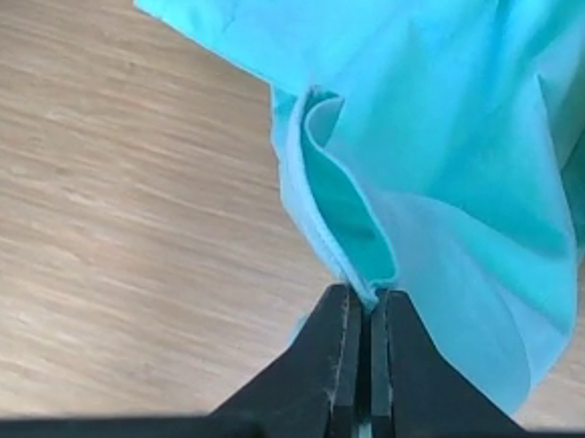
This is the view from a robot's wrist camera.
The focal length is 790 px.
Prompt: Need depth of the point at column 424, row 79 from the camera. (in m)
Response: 0.406

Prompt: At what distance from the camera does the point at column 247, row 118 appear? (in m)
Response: 0.446

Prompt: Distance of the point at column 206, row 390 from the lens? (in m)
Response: 0.440

